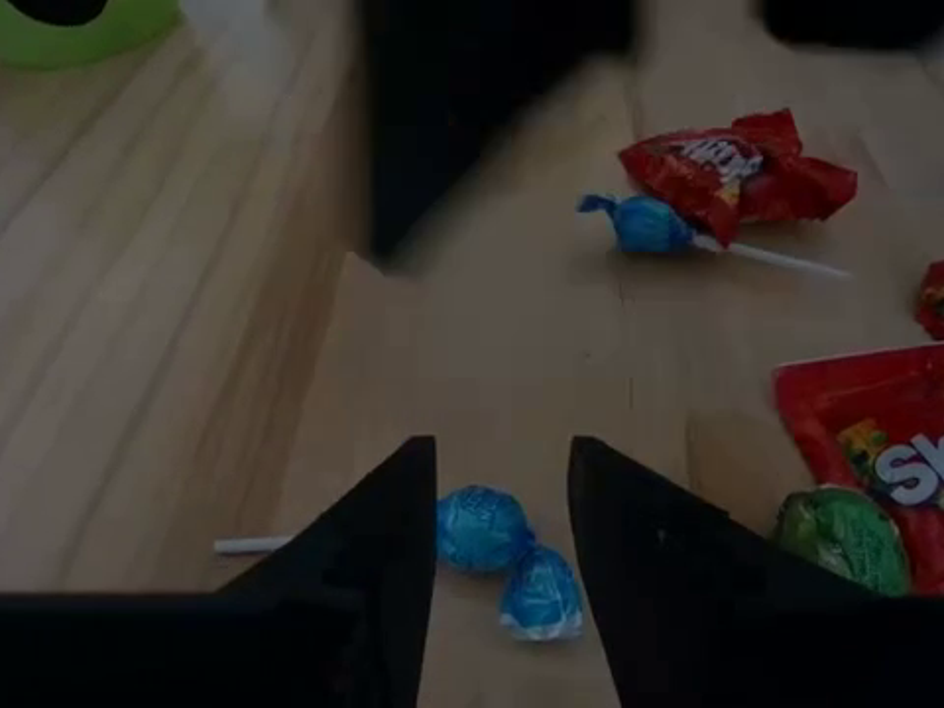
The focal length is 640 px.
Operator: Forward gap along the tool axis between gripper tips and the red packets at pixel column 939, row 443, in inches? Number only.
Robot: 1.7
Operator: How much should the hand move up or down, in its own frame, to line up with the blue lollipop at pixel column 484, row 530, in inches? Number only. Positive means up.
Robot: -1.3
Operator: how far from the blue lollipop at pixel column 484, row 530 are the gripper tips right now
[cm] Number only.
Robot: 4.3
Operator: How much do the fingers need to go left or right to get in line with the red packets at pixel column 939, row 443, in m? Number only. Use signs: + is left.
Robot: -0.109
